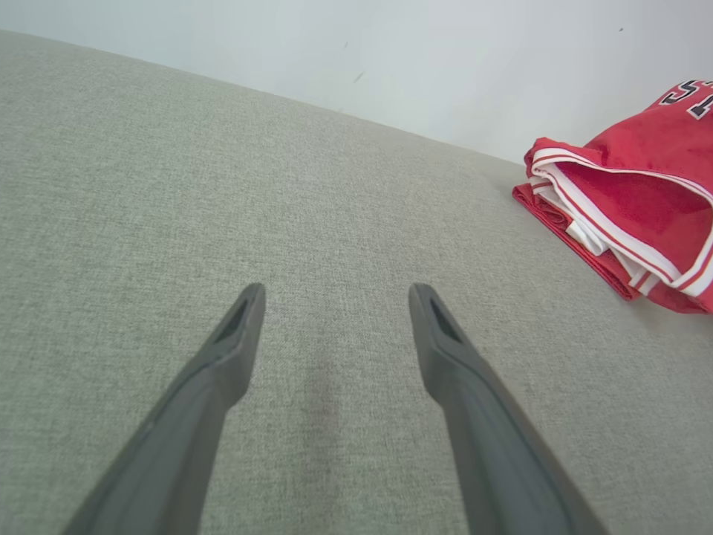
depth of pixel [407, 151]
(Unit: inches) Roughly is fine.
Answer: Close to 13 in.
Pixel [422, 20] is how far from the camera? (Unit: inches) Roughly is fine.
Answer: Estimated at 20 in.
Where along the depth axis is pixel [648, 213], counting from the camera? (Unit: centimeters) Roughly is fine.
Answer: 30 cm, roughly.
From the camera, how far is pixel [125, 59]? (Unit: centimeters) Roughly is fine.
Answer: Maybe 29 cm.
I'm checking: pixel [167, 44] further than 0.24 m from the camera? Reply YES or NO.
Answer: YES
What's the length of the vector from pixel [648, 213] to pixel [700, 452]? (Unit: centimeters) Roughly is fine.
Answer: Just about 18 cm.
